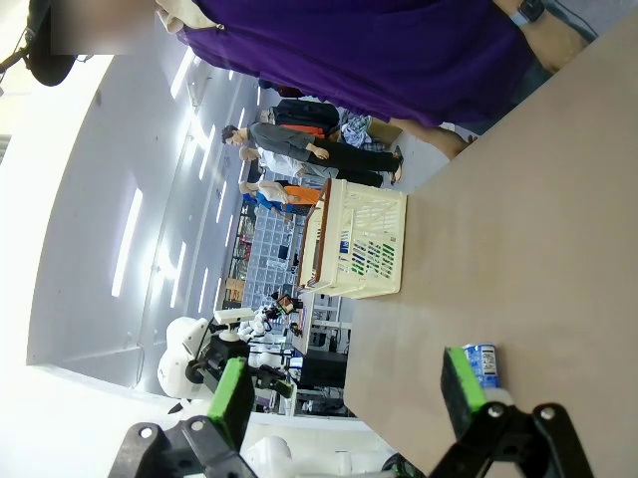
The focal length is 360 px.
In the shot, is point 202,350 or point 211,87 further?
point 211,87

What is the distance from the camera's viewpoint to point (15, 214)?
167.2 cm

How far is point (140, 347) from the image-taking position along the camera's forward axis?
4.049 m

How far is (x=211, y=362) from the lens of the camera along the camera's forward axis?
61.8 cm

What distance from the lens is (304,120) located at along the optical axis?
407.8cm

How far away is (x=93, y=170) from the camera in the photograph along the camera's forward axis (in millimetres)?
2484

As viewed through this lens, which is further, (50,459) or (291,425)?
(291,425)

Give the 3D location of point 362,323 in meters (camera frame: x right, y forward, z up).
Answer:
(0.128, 1.067, -0.234)

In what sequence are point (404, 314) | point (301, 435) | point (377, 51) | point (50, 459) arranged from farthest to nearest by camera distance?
point (301, 435) → point (50, 459) → point (404, 314) → point (377, 51)

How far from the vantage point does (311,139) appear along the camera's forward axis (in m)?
3.226

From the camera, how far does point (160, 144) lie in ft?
12.180

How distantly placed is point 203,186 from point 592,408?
5655mm

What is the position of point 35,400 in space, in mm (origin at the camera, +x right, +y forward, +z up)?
(-1720, 1522, -935)

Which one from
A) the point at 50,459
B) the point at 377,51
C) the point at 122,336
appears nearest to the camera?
the point at 377,51

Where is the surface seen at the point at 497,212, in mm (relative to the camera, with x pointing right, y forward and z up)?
(269, 496, 51)

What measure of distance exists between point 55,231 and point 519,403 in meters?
2.816

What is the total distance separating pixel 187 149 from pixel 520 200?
4.883 m

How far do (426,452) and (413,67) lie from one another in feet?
2.136

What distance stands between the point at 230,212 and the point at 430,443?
529.0cm

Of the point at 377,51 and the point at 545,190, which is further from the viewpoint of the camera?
the point at 377,51

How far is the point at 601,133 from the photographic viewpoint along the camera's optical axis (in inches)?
11.72

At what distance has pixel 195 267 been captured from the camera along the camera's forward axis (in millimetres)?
5331

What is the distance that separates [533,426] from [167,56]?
4.161 meters
